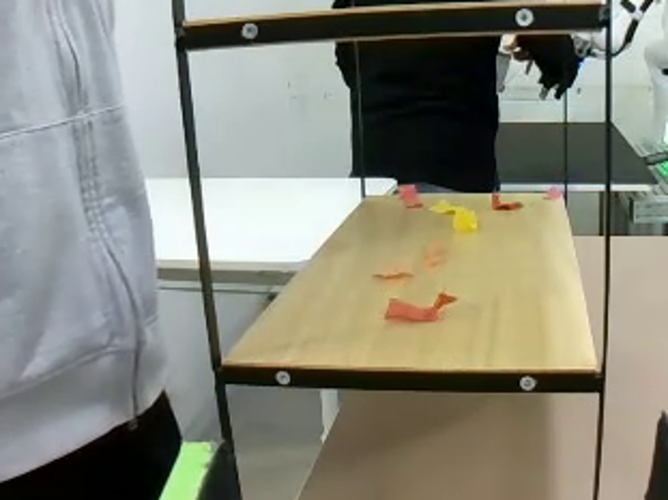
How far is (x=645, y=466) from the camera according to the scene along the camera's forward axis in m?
0.549

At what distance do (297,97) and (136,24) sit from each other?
142.3 cm

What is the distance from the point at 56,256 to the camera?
0.564 meters

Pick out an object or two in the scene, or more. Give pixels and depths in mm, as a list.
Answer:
- shelf [413,310]: 464 mm

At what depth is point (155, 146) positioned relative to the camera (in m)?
2.298

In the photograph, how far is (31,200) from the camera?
21.11 inches

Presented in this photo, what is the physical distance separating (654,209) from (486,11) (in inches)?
73.93

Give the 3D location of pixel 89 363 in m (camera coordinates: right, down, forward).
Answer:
(-0.198, 0.093, 0.607)

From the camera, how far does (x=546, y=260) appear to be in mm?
537

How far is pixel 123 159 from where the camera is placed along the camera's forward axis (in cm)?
66.6

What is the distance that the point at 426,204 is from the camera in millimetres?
714

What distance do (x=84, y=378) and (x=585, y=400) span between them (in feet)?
1.406

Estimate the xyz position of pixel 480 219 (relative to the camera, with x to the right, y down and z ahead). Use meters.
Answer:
(0.125, -0.025, 0.658)

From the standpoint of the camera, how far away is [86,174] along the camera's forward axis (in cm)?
61.5

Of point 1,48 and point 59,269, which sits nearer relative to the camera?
point 1,48

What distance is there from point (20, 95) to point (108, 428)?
0.280 m

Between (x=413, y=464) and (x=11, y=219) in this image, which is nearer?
(x=11, y=219)
